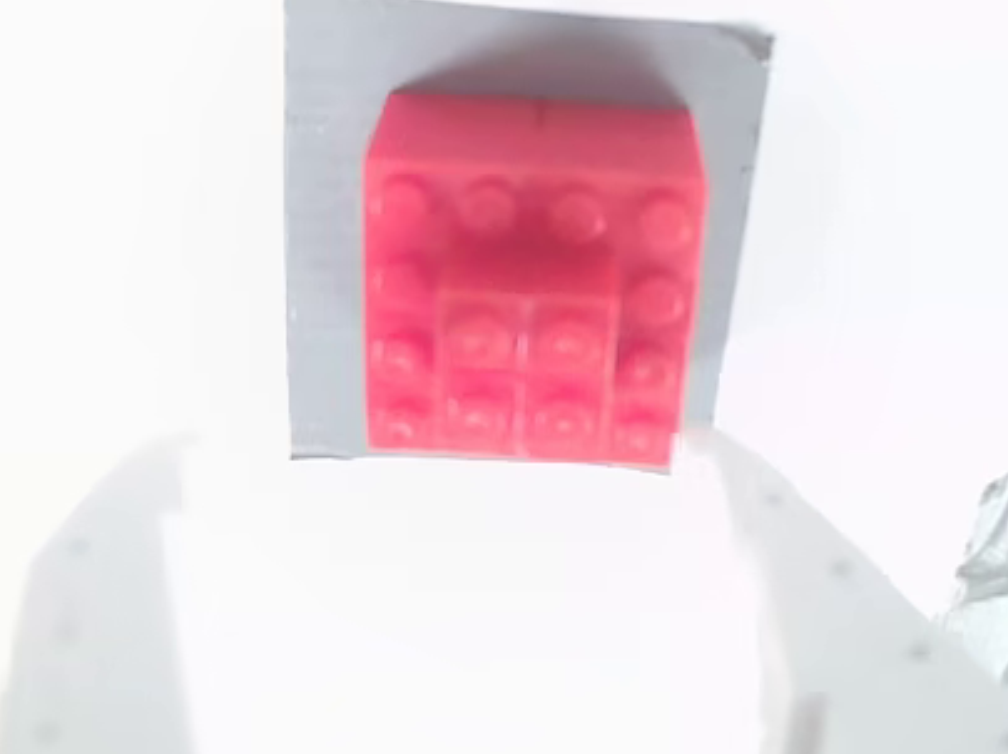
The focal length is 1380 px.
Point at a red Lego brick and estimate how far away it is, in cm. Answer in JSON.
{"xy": [533, 227], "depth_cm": 12.6}
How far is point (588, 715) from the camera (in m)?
0.182
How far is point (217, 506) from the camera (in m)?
0.168
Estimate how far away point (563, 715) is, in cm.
18.2
